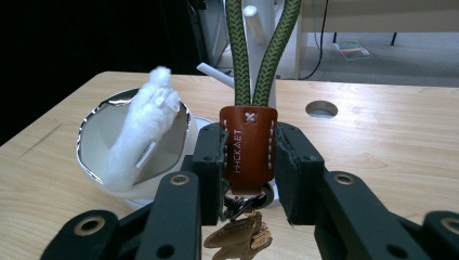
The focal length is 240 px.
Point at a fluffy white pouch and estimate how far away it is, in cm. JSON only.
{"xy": [155, 104], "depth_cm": 21.3}
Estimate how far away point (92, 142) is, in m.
0.278
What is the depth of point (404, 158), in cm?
29.4
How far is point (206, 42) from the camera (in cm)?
161.1
